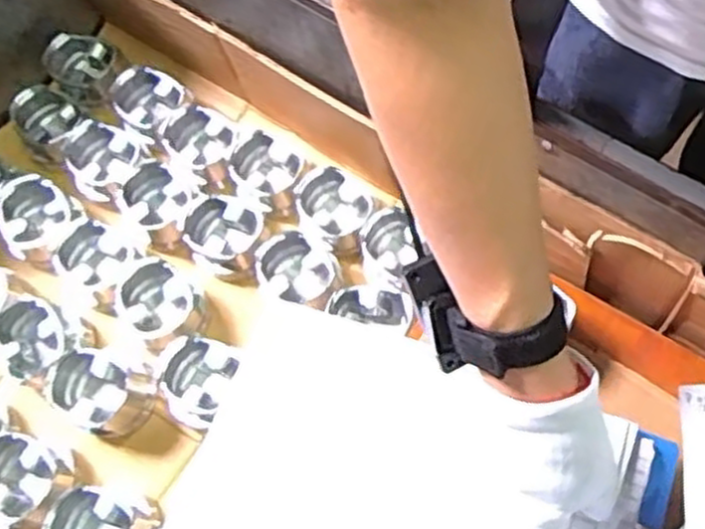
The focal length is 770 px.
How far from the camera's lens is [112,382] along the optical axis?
2.297 ft

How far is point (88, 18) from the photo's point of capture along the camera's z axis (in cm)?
89.3

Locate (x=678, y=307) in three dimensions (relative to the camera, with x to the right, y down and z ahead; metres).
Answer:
(0.263, 0.035, 0.587)

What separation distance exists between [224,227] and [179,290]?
0.082m

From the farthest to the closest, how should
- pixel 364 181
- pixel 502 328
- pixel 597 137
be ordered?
pixel 364 181, pixel 597 137, pixel 502 328

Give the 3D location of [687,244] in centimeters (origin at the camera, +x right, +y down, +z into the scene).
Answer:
(24.0, -1.5, 52.1)

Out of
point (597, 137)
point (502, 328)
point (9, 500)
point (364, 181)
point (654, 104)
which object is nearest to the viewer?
point (502, 328)

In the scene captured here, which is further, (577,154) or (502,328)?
(577,154)

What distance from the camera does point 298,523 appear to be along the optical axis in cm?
63.2

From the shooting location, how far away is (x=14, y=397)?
738 millimetres

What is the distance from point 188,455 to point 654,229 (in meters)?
0.437

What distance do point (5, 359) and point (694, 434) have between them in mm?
582

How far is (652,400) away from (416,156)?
0.355 meters

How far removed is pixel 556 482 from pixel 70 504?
1.389 ft

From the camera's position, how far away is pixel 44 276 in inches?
31.55

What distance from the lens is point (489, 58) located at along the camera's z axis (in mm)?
338

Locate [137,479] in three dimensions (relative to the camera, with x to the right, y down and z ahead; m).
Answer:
(-0.177, 0.182, 0.678)

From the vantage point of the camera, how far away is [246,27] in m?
0.710

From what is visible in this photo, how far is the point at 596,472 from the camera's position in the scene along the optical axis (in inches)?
16.82

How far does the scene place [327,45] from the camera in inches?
25.07

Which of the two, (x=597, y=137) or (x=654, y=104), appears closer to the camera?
(x=654, y=104)

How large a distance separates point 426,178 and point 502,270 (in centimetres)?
6.2

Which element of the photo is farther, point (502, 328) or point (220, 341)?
point (220, 341)
